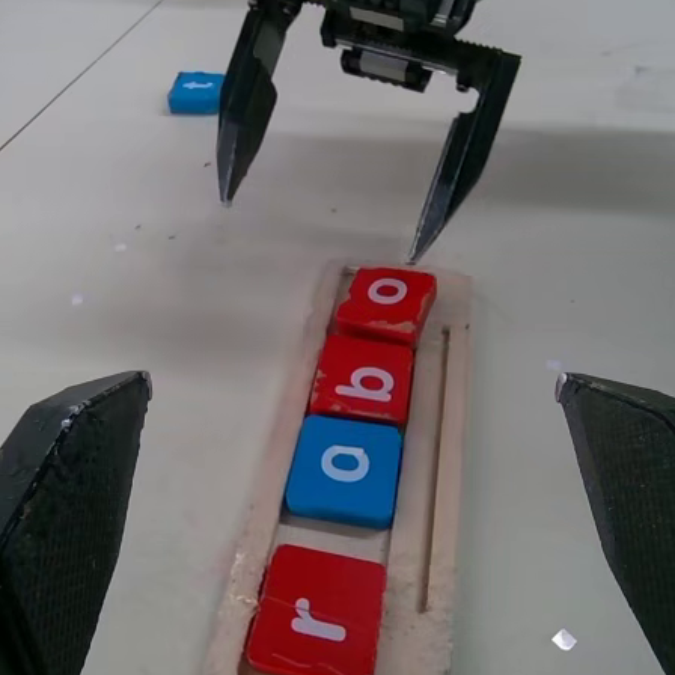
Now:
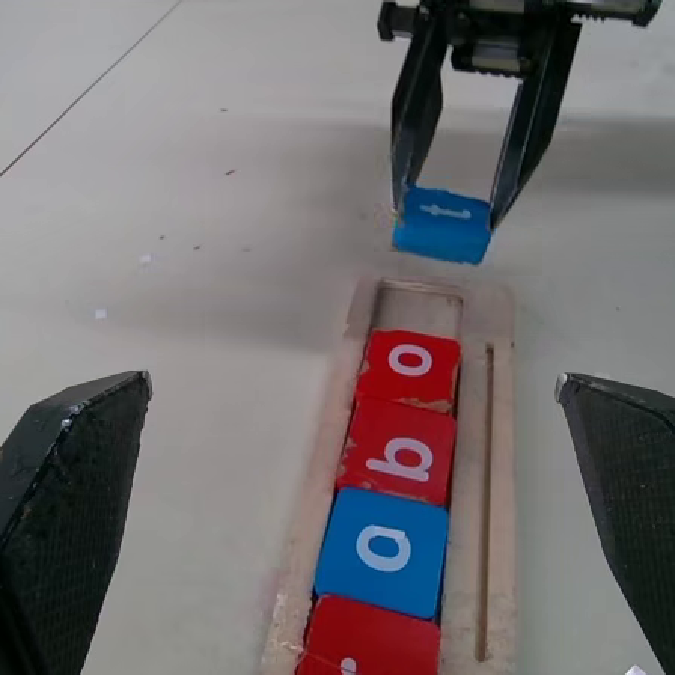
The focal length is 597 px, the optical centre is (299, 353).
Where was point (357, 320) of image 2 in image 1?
[322, 302]
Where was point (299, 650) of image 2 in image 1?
[253, 602]
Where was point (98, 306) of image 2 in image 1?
[75, 291]
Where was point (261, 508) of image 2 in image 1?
[223, 476]
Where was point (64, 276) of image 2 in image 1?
[42, 263]
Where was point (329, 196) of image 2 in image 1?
[299, 190]
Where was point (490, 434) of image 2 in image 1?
[441, 410]
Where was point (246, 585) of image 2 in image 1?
[206, 545]
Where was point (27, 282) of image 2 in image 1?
[7, 269]
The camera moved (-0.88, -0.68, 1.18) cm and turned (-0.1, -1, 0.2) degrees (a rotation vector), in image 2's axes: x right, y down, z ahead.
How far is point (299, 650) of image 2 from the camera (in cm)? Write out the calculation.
Same point in image 1: (253, 602)
Lens distortion: small
With the camera's turn undone = (253, 602) rotated by (0.1, 1, -0.2) degrees = (264, 601)
Disparity in y = 601 - 650 = -49 px
Pixels from centre = 601 - 353 = 248 px
Depth = (focal length × move down - pixels from centre × move ahead) / disparity = (597 × (-0.68) - 248 × 1.18) / (-49) = (-405.96 - 292.64) / (-49) = -698.6 / (-49) = 14.3 cm
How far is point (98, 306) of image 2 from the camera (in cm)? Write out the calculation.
Same point in image 1: (75, 291)
Lens distortion: small
With the camera's turn undone = (75, 291) rotated by (0.1, 1, -0.2) degrees = (87, 291)
Disparity in y = 291 - 306 = -15 px
Pixels from centre = 291 - 353 = -62 px
Depth = (focal length × move down - pixels from centre × move ahead) / disparity = (597 × (-0.68) - (-62) × 1.18) / (-15) = (-405.96 - (-73.16)) / (-15) = -332.8 / (-15) = 22.2 cm
